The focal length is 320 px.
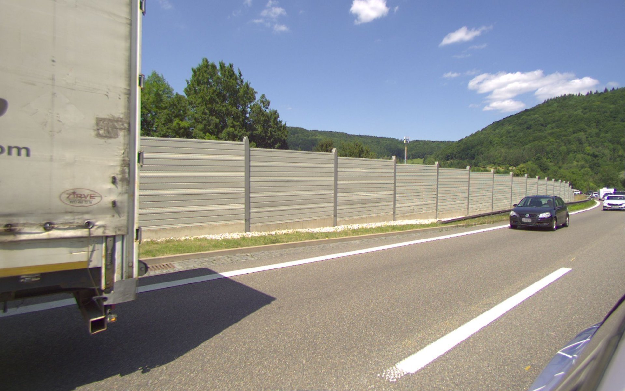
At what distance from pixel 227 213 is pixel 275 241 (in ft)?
7.31

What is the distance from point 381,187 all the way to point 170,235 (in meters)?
9.36

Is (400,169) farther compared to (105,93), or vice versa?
(400,169)

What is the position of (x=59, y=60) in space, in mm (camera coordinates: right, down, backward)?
(-1746, -888, -2267)

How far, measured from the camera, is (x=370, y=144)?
49.2 meters

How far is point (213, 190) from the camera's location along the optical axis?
394 inches

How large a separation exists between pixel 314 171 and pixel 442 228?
234 inches

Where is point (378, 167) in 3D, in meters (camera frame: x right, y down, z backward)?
(3.18, -1.07, -14.73)

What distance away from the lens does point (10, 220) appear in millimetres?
2114

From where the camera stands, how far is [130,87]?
8.44 ft

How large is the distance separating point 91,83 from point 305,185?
32.3 ft

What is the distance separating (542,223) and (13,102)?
16.4 meters

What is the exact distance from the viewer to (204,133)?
111 ft

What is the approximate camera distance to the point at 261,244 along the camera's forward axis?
872 cm

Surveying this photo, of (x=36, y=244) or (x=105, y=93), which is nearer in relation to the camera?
(x=36, y=244)

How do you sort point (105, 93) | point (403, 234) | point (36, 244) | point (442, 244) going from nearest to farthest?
point (36, 244) < point (105, 93) < point (442, 244) < point (403, 234)

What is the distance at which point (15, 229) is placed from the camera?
2117 millimetres

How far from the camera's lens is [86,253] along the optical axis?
23.0 ft

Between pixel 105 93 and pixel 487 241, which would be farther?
pixel 487 241

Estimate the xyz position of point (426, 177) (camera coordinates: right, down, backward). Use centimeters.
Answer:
(632, -74, -1733)

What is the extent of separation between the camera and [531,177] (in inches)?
1135

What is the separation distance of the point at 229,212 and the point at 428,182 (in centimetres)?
1152

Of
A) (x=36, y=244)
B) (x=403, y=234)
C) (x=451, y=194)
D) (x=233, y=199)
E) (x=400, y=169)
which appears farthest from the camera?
(x=451, y=194)
